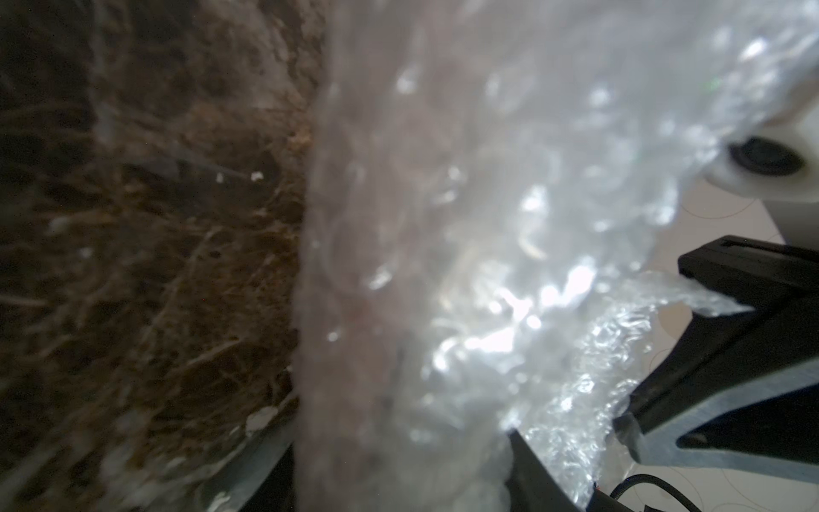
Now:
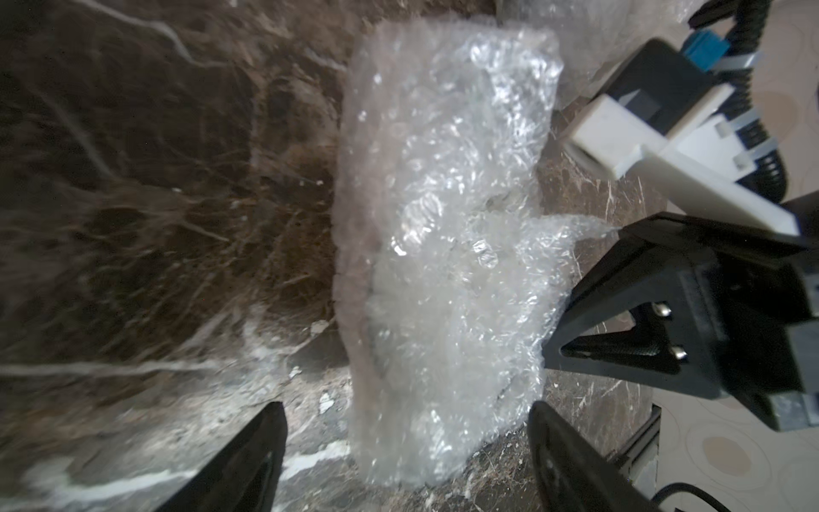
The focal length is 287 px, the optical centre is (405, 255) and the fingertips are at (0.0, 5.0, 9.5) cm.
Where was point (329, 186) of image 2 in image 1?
[275, 183]
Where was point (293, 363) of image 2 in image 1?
[213, 490]
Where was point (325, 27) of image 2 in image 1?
out of view
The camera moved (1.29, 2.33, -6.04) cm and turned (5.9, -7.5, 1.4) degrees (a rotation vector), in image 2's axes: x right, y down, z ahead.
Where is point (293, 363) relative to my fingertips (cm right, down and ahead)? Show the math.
Same point in image 1: (213, 490)
Lens distortion: small
With the camera's turn undone = (213, 490) rotated by (-5.9, 7.5, -1.4) degrees = (255, 527)
Shift in y = 527 - 363 = 164 px
Pixels from centre = 527 - 255 = 272 px
Depth = (focal length * move down - pixels from centre * move ahead) / shift = (287 * 2.33 - 272 * (-6.04)) / 164 = (668.71 - (-1642.88)) / 164 = 2311.59 / 164 = 14.1 cm
Right of the camera: about -5.5 cm
Down from the camera: about 4.9 cm
Offset = (right, down, depth) - fingertips = (-5.5, 4.9, 14.1) - (0.0, 5.0, 9.5) = (-5.5, -0.1, 4.6) cm
Between the fingers? no
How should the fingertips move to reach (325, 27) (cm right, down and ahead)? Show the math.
Same point in image 1: out of view, so can't triangulate
Depth by eye: about 14.5 cm
Right of the camera: about -4.0 cm
Down from the camera: about -10.8 cm
Offset = (right, down, depth) - fingertips = (-4.0, -10.8, 14.5) - (0.0, 5.0, 9.5) = (-4.0, -15.8, 5.0) cm
Between the fingers? no
